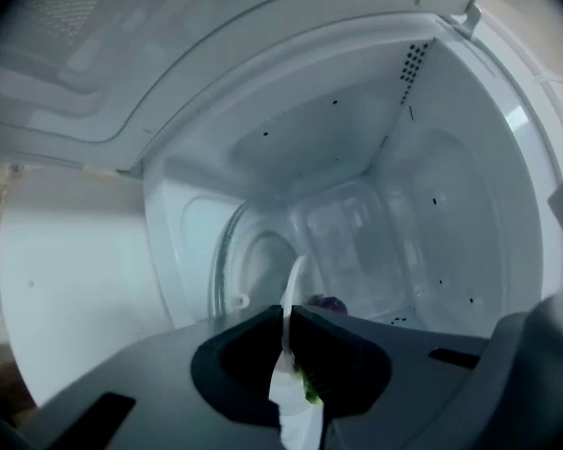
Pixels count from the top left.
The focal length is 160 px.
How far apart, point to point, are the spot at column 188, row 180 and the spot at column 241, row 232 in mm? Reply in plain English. That's roughly 63 millimetres.
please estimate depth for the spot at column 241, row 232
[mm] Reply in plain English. The spot at column 241, row 232 sits about 142 millimetres away.
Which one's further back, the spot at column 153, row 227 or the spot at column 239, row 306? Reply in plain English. It would be the spot at column 239, row 306.
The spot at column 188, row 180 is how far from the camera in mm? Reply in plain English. That's 103 millimetres.
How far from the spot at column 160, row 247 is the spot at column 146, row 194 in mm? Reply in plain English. It comes to 39 millimetres.
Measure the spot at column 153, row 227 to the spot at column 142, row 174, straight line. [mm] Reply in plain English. My estimate is 42 millimetres.
